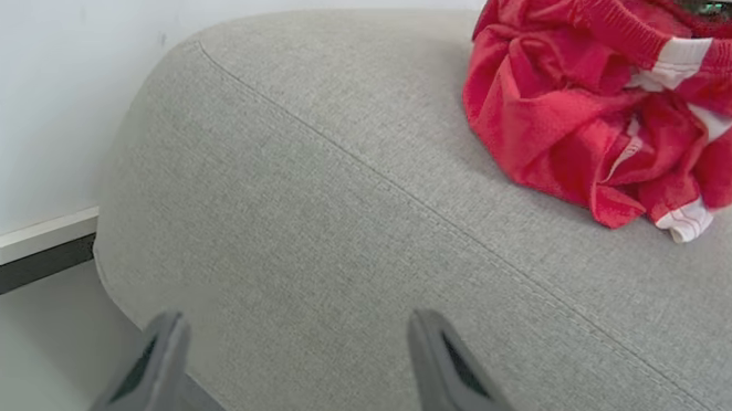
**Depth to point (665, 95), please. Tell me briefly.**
333 millimeters, roughly.

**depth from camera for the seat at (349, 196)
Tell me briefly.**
Approximately 321 millimeters.

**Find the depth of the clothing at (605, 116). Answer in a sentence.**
I'd estimate 327 millimeters.

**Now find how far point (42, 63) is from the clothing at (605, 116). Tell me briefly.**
About 415 millimeters, straight-line.

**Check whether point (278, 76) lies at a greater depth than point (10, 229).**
no

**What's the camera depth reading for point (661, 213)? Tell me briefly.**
Roughly 336 millimeters.

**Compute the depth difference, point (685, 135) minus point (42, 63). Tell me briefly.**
-98 millimeters, approximately.

